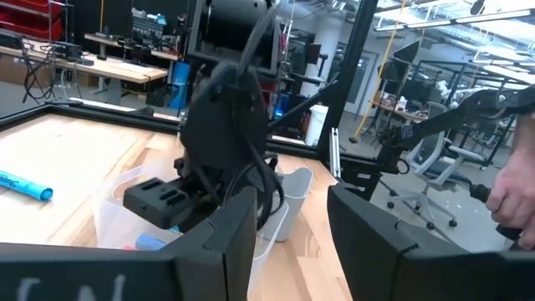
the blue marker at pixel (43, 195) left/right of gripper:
left
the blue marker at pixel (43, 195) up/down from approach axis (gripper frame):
down: 12.1 cm
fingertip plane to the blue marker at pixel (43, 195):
22.2 cm
